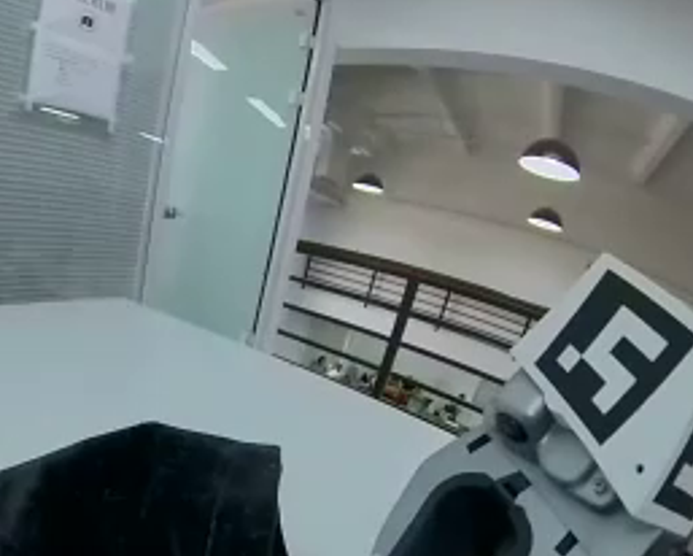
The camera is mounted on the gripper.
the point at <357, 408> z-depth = 20.9 inches
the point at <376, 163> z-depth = 199.3 inches
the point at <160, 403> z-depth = 15.1 inches
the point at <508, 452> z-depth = 7.9 inches
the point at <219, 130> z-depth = 69.6 inches
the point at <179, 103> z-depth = 55.0 inches
